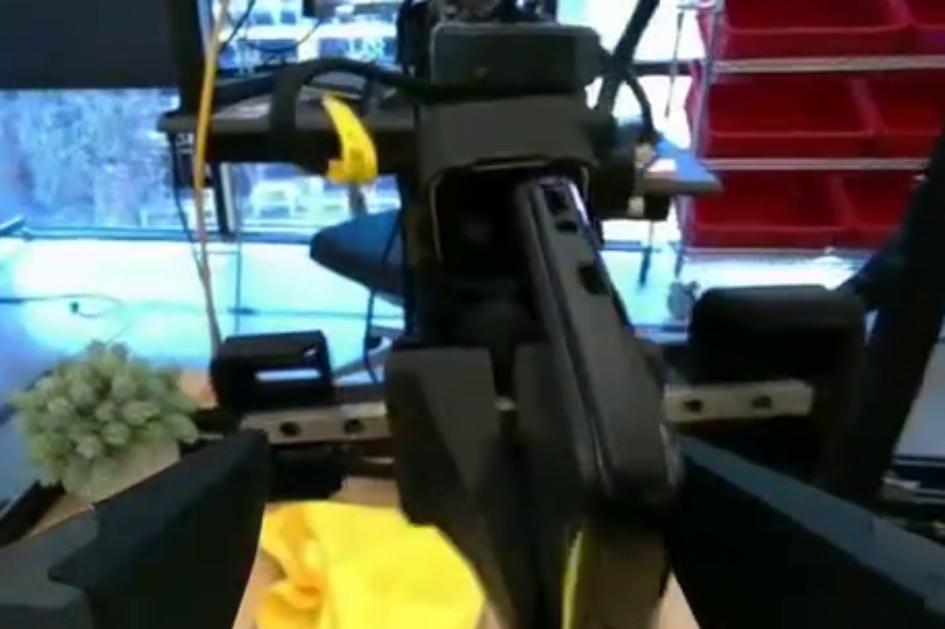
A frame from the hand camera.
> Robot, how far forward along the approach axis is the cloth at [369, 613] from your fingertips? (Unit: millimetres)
Approximately 276 millimetres.
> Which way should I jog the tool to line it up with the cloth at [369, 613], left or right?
Left, no doubt.
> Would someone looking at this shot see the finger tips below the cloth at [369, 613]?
No.
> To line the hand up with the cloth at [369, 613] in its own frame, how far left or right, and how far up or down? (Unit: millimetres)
It's 33 millimetres to the left and 274 millimetres down.
